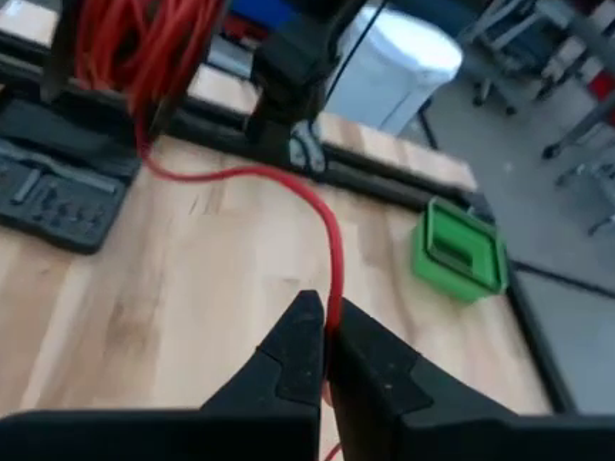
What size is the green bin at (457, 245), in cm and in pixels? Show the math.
Real size ≈ 12.9 cm
Edges: (414, 229), (507, 281)
Size in pixels = √((507 − 414)² + (281 − 229)²) = 107 px
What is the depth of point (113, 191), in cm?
44.4
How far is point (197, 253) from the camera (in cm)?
46.3
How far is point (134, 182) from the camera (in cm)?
48.9
